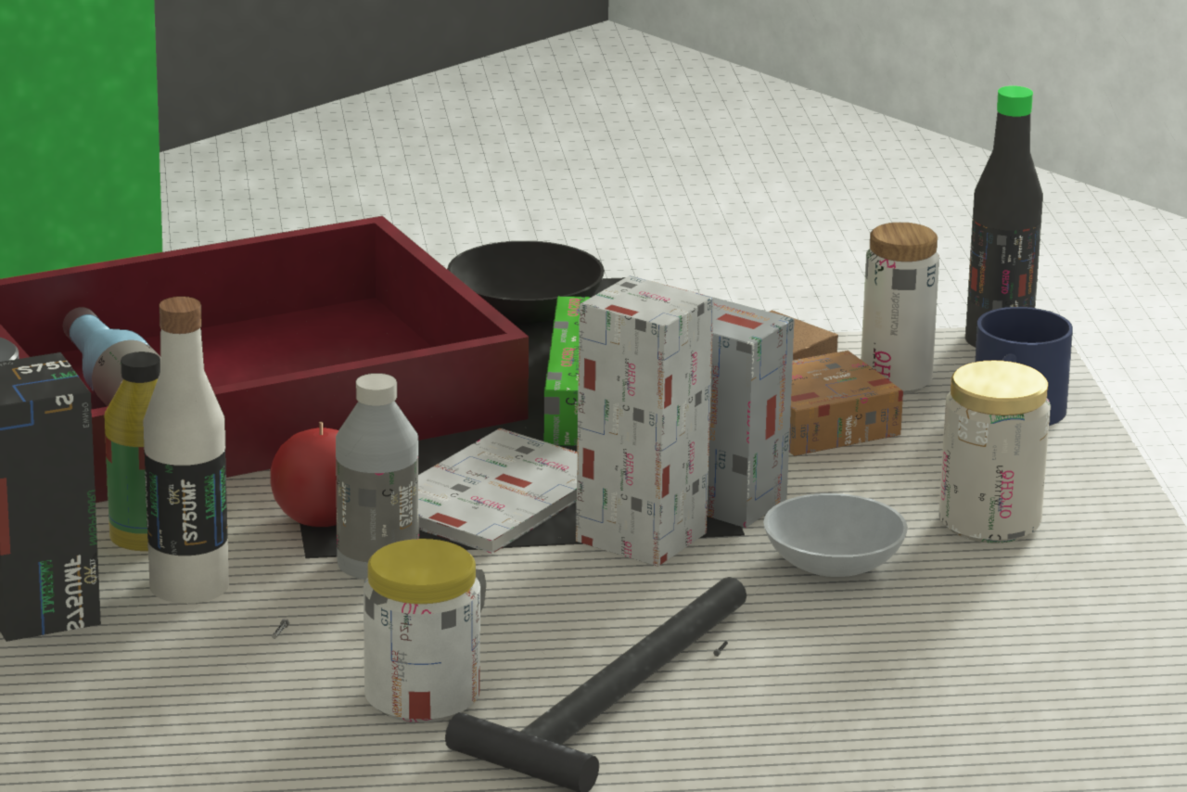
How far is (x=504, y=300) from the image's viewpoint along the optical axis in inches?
126.43

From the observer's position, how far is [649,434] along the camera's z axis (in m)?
2.79

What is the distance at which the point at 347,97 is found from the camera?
631.4 cm

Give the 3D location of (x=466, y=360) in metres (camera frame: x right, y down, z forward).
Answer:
(-0.104, -0.029, 3.025)

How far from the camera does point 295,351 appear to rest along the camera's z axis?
318.9 centimetres

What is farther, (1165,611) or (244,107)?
(244,107)

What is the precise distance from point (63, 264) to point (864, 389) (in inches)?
101.08

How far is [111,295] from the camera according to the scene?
10.429ft

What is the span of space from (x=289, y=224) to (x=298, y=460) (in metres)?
2.96

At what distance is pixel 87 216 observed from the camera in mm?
5374

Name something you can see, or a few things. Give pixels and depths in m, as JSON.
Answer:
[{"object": "hammer", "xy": [591, 699], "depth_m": 2.595}, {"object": "bottle", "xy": [1005, 217], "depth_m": 3.168}]

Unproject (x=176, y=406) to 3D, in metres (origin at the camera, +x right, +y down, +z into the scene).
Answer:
(-0.307, 0.008, 2.707)

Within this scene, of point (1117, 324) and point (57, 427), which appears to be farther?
point (1117, 324)

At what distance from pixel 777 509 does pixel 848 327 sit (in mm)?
2593

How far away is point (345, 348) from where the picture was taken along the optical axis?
10.485 feet

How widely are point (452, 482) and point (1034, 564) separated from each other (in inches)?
18.35

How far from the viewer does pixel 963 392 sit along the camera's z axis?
2.84 meters

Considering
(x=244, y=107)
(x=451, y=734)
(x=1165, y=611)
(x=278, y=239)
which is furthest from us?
(x=244, y=107)
